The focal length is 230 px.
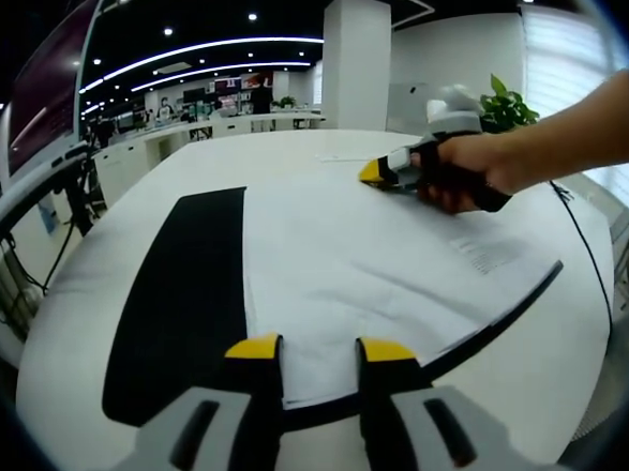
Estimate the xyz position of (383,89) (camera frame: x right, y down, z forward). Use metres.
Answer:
(0.896, -1.940, 2.433)

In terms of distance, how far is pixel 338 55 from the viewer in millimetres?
2100

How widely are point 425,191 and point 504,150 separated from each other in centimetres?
12.6

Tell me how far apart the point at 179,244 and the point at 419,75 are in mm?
3781

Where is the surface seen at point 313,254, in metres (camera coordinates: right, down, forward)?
(-0.001, 0.016, 0.189)

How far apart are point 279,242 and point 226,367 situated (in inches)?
5.48

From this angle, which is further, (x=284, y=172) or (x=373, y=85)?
(x=373, y=85)

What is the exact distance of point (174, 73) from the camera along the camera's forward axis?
4268 millimetres

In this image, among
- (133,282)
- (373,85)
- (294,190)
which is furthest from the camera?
(373,85)

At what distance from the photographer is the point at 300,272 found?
0.558 ft

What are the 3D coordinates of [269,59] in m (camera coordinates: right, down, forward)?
(-1.368, -5.205, 5.074)

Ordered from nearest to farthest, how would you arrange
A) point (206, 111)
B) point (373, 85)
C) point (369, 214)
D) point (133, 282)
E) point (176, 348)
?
point (176, 348) < point (133, 282) < point (369, 214) < point (373, 85) < point (206, 111)

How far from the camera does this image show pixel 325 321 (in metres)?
0.132

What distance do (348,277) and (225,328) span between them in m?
0.094

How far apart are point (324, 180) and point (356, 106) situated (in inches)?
105.84

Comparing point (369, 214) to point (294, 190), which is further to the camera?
point (294, 190)

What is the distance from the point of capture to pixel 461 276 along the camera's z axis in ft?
0.504

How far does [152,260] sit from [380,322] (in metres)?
0.209

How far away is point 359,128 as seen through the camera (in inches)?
104.94

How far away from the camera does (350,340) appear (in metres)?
0.119

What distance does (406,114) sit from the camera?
2892 millimetres

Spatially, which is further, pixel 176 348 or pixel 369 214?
pixel 369 214

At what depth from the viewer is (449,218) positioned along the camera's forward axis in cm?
23.4
